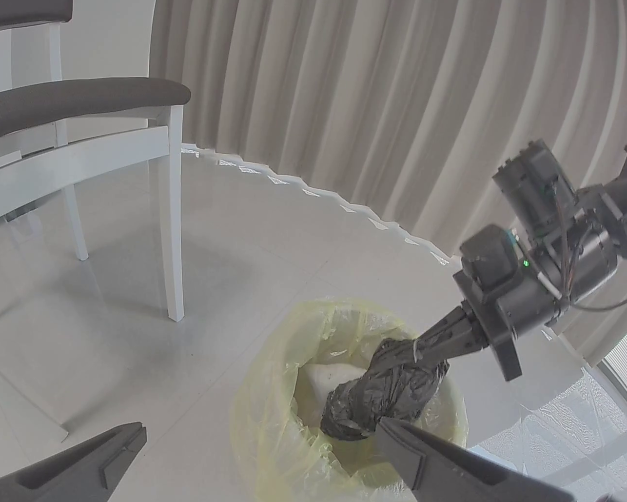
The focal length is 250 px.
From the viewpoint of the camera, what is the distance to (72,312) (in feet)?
1.309

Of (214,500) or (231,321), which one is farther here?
(231,321)

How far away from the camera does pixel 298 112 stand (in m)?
1.333

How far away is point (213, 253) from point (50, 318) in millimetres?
490

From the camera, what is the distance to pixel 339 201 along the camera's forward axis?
4.801 ft

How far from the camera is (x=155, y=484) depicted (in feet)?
0.734

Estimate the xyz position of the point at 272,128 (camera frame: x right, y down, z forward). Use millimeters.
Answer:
(-214, -741, 1465)

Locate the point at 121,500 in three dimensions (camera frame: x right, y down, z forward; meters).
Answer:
(-0.261, 0.357, 0.179)

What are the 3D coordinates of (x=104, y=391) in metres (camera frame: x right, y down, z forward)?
(-0.368, 0.244, 0.303)

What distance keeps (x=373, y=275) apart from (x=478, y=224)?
69.4cm

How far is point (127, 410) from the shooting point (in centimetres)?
29.8

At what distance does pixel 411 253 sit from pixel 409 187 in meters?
0.338

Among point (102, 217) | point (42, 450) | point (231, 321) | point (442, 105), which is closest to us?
point (42, 450)

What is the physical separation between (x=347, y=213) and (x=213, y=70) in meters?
1.218

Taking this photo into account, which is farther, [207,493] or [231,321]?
[231,321]

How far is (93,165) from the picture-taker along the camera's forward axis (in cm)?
19.7

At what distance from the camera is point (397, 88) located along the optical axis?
111.0cm

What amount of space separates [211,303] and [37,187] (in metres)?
0.474

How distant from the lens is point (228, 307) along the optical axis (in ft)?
1.899

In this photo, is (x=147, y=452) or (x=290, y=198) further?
(x=290, y=198)

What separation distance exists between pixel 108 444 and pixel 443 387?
0.339 m

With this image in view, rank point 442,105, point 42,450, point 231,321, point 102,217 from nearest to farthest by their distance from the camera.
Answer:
point 42,450, point 231,321, point 102,217, point 442,105

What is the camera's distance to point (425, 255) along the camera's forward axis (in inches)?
48.70
